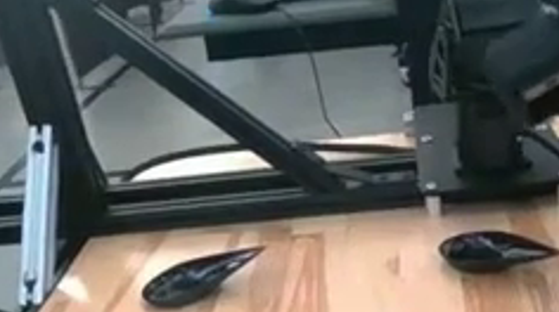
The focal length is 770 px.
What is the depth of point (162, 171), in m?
0.836
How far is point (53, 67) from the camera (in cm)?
68.4
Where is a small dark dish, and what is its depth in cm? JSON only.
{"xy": [479, 251], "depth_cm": 56.1}
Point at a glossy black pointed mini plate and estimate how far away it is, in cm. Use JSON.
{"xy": [188, 282], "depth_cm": 59.6}
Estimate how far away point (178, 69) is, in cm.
69.3
